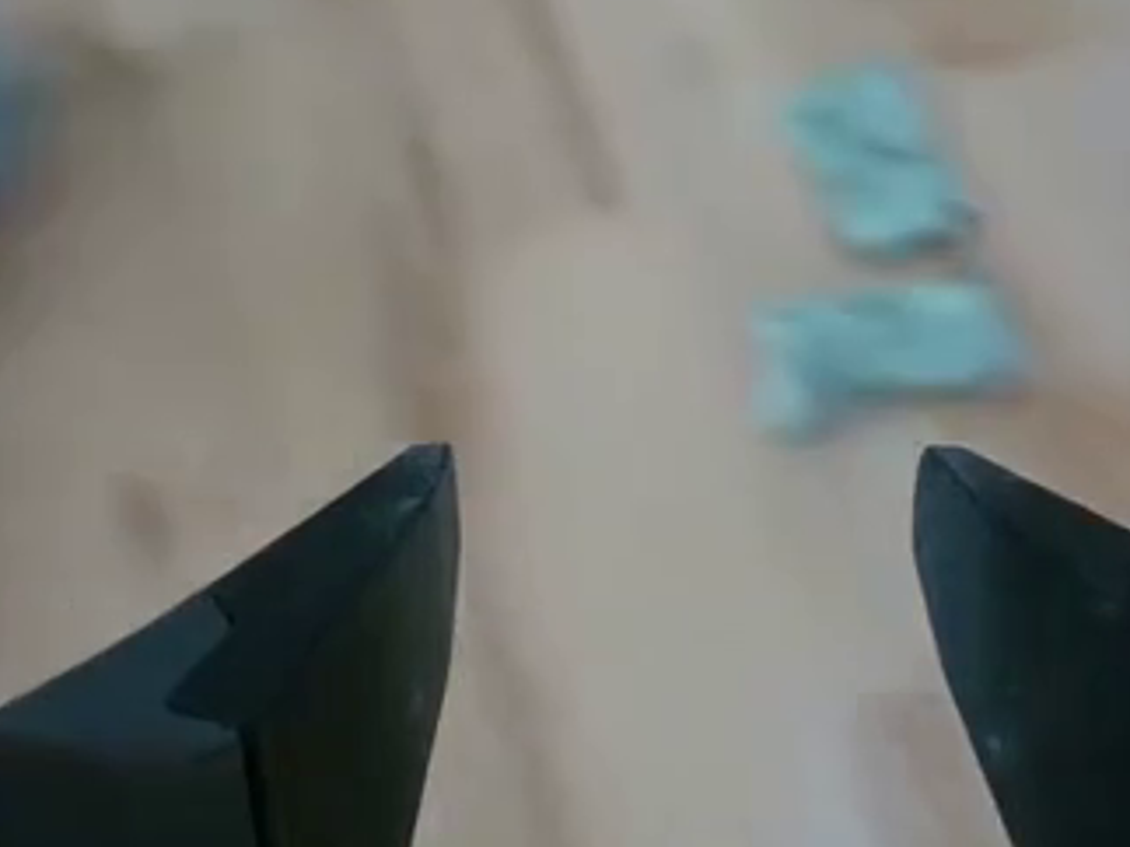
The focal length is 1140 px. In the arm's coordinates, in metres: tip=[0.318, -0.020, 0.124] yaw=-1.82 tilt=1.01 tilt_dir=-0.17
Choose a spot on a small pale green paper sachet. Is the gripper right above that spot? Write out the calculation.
Small pale green paper sachet: at (883, 341)
Spot straight below the gripper: (736, 809)
Error right in the image ≈ 0.040 m
Error up in the image ≈ 0.092 m
Image right, in the arm's axes = (cos(yaw), sin(yaw)) = (cos(-1.82), sin(-1.82)) = (-0.247, -0.969)
Image up, in the arm's axes = (-sin(yaw), cos(yaw)) = (0.969, -0.247)
Move = error right × image right + error up × image up = 0.040 × (-0.247, -0.969) + 0.092 × (0.969, -0.247) = (0.079, -0.061) m
Goal = tip + move = (0.318, -0.020) + (0.079, -0.061) = (0.397, -0.081) m
Distance to move = √(0.079² + (-0.061)²) = 0.100 m
Lined up (within 0.02 m)? 0.100 ≥ 0.02, so no
